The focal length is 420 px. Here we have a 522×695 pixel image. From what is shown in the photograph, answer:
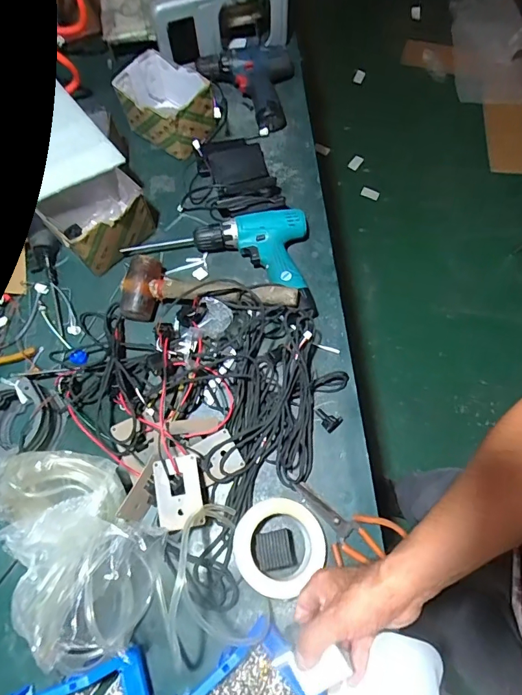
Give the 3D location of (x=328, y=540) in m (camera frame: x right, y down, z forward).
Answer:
(0.090, 0.258, 0.562)

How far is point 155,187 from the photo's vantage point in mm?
743

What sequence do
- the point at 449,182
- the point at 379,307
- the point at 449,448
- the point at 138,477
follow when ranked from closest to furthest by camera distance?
the point at 138,477, the point at 449,448, the point at 379,307, the point at 449,182

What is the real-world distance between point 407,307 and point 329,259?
2.767 ft

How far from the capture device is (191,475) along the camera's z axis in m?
0.554

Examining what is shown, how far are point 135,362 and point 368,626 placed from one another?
429mm

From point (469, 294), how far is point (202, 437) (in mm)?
1264

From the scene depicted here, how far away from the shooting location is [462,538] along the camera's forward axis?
379 mm

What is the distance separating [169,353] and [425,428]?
0.981m

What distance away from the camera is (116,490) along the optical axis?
53.6 centimetres

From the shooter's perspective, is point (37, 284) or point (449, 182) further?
point (449, 182)

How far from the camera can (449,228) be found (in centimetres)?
160.4

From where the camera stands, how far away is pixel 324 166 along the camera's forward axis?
1.582 metres

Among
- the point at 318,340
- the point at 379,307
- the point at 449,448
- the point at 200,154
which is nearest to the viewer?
the point at 318,340

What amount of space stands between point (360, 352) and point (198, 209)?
0.842 meters

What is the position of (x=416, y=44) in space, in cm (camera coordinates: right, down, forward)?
(54.7, -106.6, 148.1)

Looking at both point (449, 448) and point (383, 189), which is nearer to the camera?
point (449, 448)

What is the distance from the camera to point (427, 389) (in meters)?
1.355

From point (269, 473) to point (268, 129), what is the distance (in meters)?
0.589

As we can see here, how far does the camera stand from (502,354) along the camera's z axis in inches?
54.20

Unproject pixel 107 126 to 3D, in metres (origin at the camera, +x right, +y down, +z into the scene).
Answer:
(-0.243, -0.349, 0.665)

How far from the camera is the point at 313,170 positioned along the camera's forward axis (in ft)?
2.485

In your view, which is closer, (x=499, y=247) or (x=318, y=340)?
(x=318, y=340)
